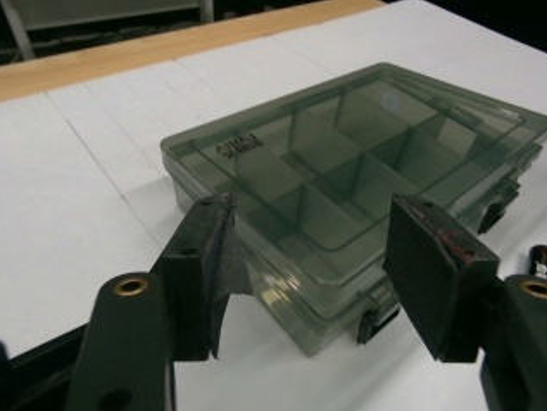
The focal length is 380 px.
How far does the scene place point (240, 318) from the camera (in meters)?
0.190

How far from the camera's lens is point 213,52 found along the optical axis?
0.393 m

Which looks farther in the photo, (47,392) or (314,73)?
(314,73)

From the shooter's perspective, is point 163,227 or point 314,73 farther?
point 314,73

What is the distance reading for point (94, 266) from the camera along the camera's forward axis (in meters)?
0.204

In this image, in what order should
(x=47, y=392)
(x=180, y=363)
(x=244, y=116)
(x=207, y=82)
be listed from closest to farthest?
(x=47, y=392)
(x=180, y=363)
(x=244, y=116)
(x=207, y=82)

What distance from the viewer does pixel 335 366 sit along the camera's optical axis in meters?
0.176

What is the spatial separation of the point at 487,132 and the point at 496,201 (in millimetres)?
52

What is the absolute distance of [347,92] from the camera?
27.9 cm

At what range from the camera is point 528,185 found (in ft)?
0.930

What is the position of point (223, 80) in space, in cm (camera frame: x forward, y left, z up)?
(35.4, 4.7, 11.8)

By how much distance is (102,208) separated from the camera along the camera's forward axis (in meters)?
0.234

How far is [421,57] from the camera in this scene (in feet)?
1.422

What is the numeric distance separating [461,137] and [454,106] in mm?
23

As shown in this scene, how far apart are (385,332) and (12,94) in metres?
0.359

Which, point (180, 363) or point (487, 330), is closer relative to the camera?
point (487, 330)

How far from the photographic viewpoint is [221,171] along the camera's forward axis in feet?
0.632

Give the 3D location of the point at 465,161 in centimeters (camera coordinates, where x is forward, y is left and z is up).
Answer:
(19.3, -10.0, 2.3)

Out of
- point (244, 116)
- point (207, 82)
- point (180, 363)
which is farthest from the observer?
point (207, 82)

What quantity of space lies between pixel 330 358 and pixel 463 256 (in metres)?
0.125

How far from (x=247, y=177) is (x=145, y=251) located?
0.075m

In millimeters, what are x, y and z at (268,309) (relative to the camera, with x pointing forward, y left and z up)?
(193, 3, -54)

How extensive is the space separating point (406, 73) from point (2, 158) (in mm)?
299
